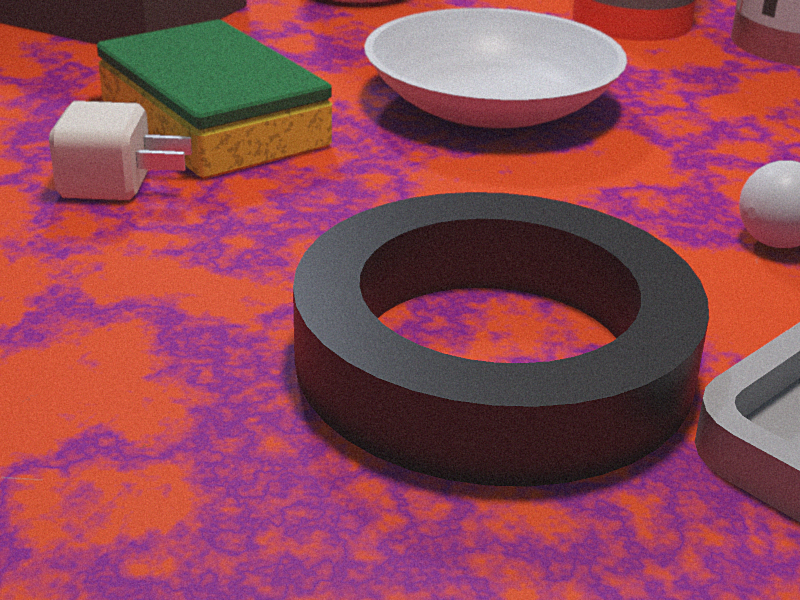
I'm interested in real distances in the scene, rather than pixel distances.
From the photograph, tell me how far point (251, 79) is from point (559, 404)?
0.216m

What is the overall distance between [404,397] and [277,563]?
0.161 ft

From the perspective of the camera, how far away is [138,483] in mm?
292

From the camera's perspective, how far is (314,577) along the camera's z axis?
0.267m

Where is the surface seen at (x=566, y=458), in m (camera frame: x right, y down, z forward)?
(0.040, 0.038, 0.292)

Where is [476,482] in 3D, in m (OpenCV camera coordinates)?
(0.019, 0.044, 0.295)

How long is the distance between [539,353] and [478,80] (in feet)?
0.654

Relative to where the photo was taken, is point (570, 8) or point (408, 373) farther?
point (570, 8)

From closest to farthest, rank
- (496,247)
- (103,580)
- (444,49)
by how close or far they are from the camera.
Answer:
1. (103,580)
2. (496,247)
3. (444,49)

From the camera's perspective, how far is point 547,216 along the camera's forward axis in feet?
1.195

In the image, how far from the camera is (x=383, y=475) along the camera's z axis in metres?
0.297

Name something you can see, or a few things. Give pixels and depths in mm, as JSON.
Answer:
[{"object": "bowl", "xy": [494, 64], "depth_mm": 525}]

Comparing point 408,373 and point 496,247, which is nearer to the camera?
point 408,373

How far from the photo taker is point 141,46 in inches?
18.69

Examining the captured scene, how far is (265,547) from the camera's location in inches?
10.80

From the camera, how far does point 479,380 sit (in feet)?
0.954

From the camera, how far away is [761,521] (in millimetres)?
287

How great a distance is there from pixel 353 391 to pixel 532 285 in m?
0.093
